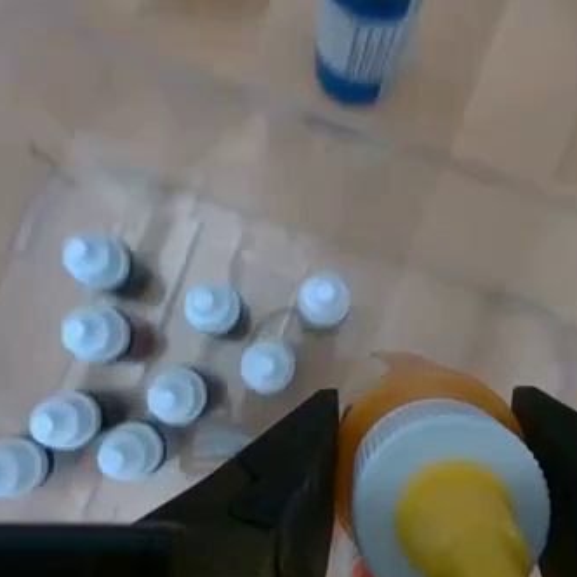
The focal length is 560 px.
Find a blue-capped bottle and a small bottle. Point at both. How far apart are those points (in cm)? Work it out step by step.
Blue-capped bottle: at (362, 33), depth ≈ 18.3 cm
Small bottle: at (7, 470), depth ≈ 15.9 cm
Difference in the image plane ≈ 17.0 cm
Depth difference = 18.3 - 15.9 = 2.4 cm
Distance = sqrt(difference in the image plane^2 + depth difference^2) = sqrt(17.0^2 + 2.4^2) = 17.2 cm
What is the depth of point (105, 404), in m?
0.21
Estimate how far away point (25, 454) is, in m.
0.16
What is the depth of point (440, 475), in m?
0.07
